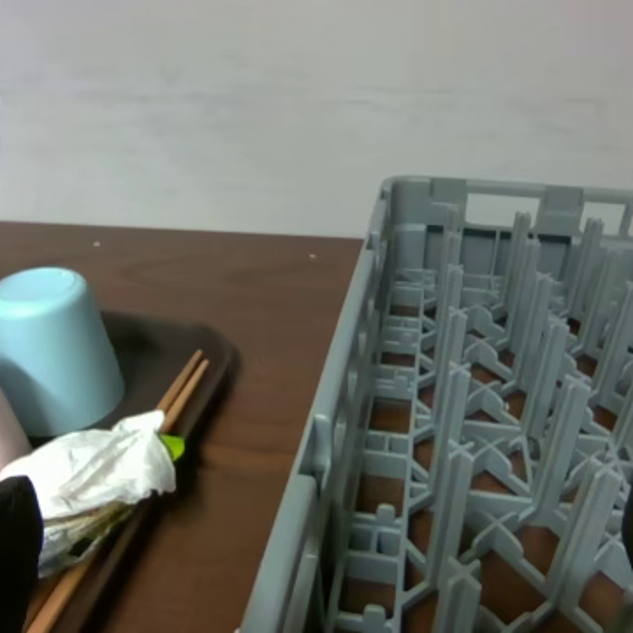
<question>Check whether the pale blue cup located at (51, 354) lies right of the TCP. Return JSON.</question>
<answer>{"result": false}</answer>
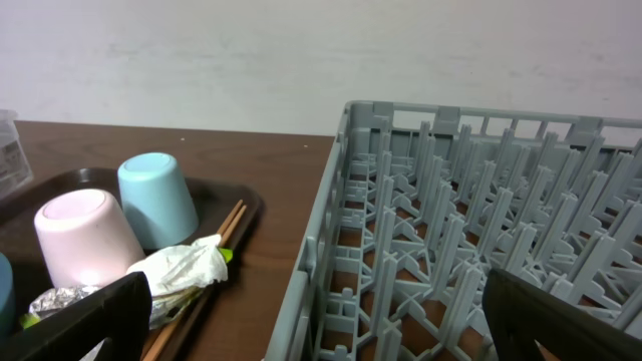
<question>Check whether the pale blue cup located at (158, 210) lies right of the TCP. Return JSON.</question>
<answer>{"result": false}</answer>
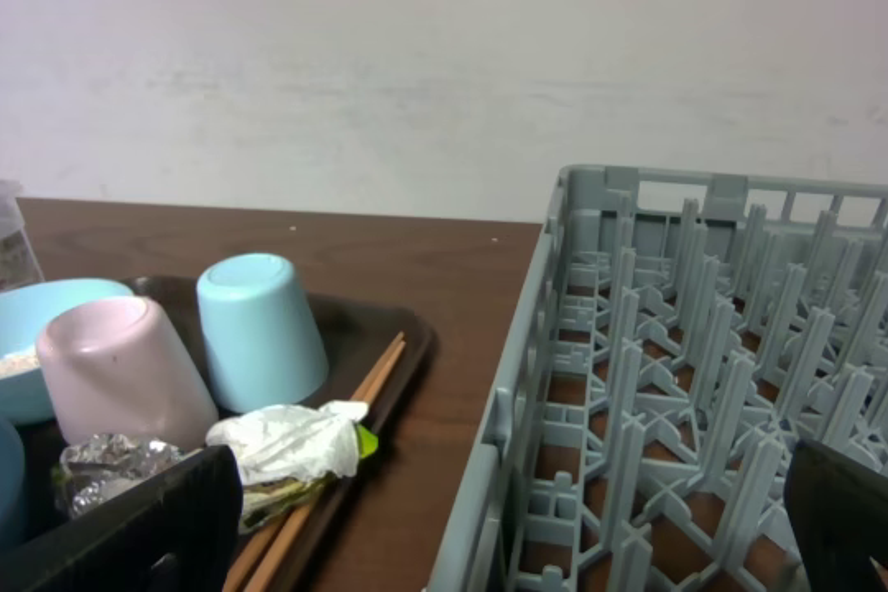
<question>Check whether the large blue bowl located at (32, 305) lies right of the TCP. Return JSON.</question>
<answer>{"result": false}</answer>
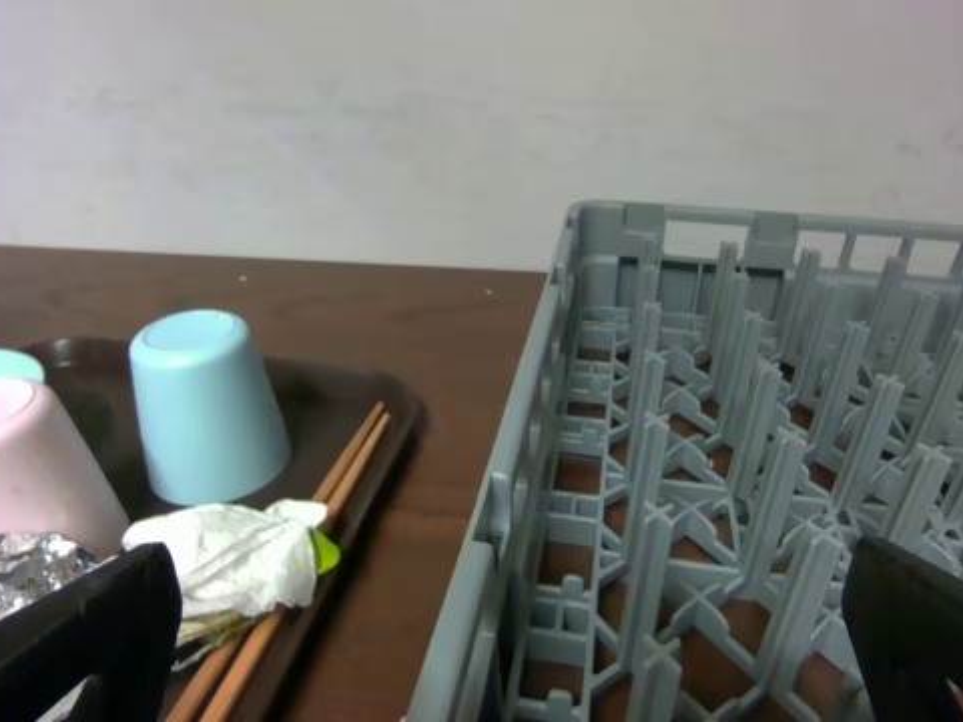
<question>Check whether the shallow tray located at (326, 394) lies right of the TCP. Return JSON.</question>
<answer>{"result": false}</answer>
